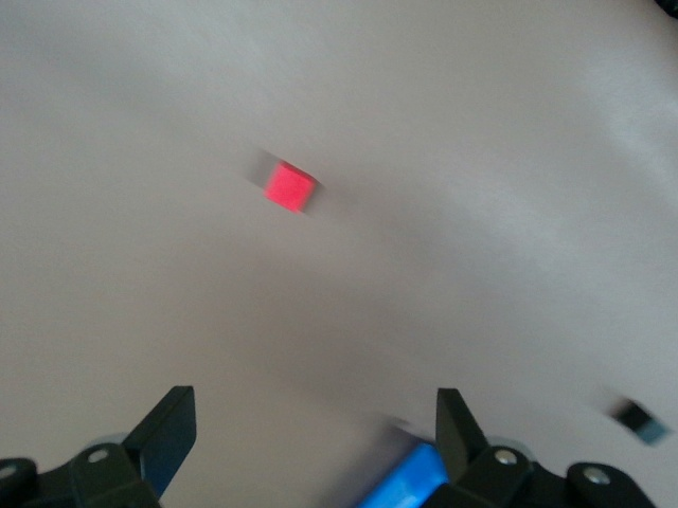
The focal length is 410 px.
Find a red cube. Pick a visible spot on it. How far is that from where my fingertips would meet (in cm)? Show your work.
Where the fingertips would meet: at (316, 413), depth ≈ 16.4 cm
Red cube: at (290, 185), depth ≈ 38.3 cm
Forward = object depth − fingertip depth = 38.3 − 16.4 = 21.9 cm
Right of the fingertips ≈ -3.8 cm
Down from the fingertips ≈ -13.0 cm
Straight-line distance = √(forward² + right² + down²) = √(21.9² + (-3.8)² + (-13.0)²) = 25.7 cm
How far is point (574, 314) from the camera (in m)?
0.475
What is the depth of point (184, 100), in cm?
38.0
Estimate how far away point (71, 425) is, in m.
0.490
